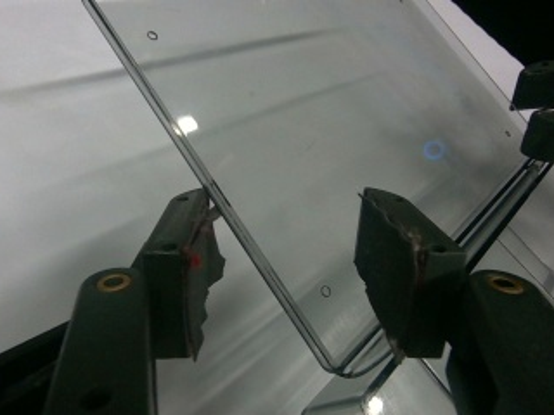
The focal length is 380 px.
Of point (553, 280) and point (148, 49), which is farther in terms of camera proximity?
point (553, 280)

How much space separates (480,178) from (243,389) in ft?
0.66

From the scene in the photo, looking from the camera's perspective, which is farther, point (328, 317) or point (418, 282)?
point (328, 317)

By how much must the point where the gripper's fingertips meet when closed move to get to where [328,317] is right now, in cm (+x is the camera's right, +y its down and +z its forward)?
(1.8, 3.5, 3.3)

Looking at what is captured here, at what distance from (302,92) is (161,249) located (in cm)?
16.7

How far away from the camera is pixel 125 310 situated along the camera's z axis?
0.06 meters

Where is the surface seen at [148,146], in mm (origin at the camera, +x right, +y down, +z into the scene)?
(-54, -26, 154)

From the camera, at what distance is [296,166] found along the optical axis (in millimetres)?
184

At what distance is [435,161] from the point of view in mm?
235

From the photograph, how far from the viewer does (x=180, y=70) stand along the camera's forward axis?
0.613 ft

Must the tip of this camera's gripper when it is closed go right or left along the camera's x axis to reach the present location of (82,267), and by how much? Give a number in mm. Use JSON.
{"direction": "left", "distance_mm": 65}

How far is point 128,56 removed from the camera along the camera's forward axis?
177 millimetres

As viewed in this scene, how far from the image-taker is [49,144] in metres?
0.14

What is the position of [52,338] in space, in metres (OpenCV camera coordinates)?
(-0.041, 0.024, 0.066)

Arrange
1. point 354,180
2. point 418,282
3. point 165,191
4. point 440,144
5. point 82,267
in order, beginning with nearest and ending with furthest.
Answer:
point 418,282, point 82,267, point 165,191, point 354,180, point 440,144

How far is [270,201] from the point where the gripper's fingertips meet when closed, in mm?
53

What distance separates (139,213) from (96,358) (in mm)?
90

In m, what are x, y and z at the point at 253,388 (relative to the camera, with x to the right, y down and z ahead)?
(-0.008, 0.059, 0.122)

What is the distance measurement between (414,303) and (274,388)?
69 mm

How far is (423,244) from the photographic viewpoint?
75 millimetres

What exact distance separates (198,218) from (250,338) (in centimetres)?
6.2

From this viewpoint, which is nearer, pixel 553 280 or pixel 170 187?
pixel 170 187

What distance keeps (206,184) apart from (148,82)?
0.200 feet

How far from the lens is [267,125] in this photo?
19.1 centimetres

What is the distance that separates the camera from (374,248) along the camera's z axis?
0.305ft

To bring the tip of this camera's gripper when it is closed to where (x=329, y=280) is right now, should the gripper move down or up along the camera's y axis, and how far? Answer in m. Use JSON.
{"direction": "down", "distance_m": 0.023}

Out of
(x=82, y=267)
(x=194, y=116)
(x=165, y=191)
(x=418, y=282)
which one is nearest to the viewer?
(x=418, y=282)
